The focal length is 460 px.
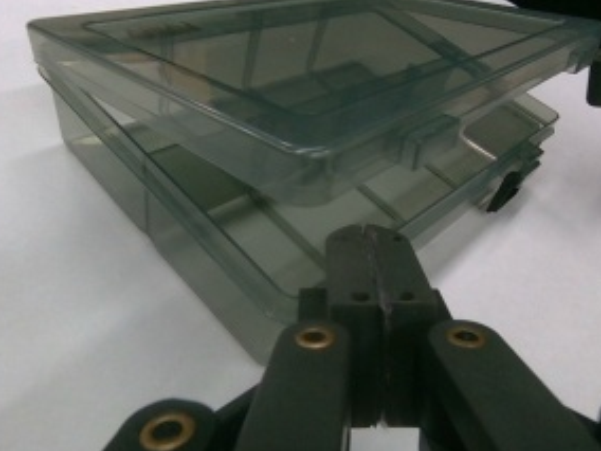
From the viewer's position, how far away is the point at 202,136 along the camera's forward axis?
9.6 cm

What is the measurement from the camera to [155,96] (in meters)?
0.104

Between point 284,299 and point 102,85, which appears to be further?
point 102,85

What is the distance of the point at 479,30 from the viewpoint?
229mm

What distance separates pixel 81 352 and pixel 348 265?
0.298ft

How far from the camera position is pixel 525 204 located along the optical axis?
24.3 centimetres

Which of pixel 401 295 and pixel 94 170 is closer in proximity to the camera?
pixel 401 295

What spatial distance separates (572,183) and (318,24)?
176 mm

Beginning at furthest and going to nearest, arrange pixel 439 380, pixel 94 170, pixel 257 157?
pixel 94 170 > pixel 257 157 > pixel 439 380

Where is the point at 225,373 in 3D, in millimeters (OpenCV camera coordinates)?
(-23, 45, 140)

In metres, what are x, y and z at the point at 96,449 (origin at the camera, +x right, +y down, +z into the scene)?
(-0.053, 0.058, 0.119)

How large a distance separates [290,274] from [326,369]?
10.8 centimetres

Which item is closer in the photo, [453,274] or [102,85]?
[102,85]

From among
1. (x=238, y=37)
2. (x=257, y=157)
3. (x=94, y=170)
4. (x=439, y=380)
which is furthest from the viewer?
(x=238, y=37)

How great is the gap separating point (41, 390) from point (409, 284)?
105 millimetres

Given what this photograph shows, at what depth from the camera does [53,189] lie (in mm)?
173

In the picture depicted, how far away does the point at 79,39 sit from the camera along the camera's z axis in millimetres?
143

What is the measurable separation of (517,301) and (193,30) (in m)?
0.175

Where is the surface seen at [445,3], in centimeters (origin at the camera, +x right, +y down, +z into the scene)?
(7.8, -12.0, 24.6)

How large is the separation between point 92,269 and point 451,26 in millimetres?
209

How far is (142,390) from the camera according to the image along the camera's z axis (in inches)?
5.18

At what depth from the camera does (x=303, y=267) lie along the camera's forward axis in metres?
0.175

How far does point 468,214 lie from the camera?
0.731ft
